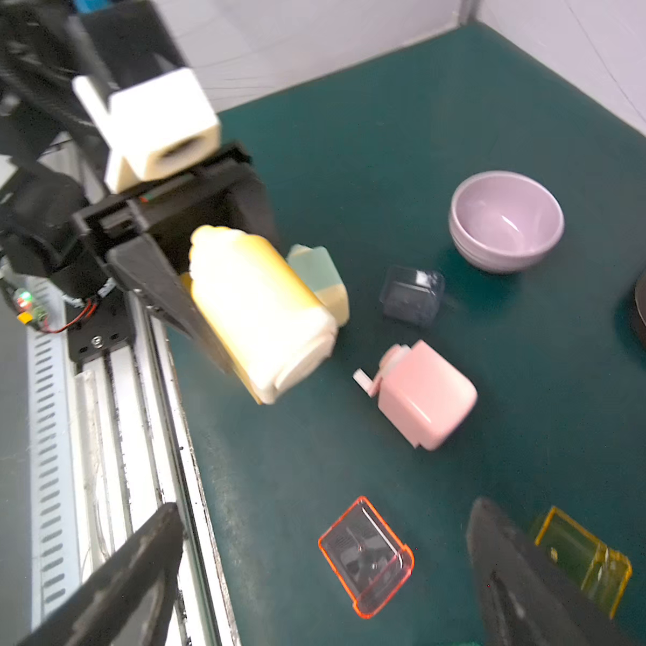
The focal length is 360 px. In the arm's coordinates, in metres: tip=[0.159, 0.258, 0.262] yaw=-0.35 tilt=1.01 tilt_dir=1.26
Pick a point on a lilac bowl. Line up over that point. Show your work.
Lilac bowl: pixel (505, 213)
Going straight down, the gripper lands at: (338, 544)
Gap right in the image ≈ 0.206 m
Gap up in the image ≈ 0.316 m
Image right, in the arm's axes = (cos(yaw), sin(yaw)) = (cos(-0.35), sin(-0.35)) = (0.939, -0.343)
Image up, in the arm's axes = (-sin(yaw), cos(yaw)) = (0.343, 0.939)
Move = gap right × image right + gap up × image up = 0.206 × (0.939, -0.343) + 0.316 × (0.343, 0.939) = (0.302, 0.226) m
New position = tip + move = (0.159, 0.258) + (0.302, 0.226) = (0.461, 0.484) m
Distance to move = √(0.302² + 0.226²) = 0.377 m
Lined up to begin with (within 0.02 m)? 0.377 ≥ 0.02, so no
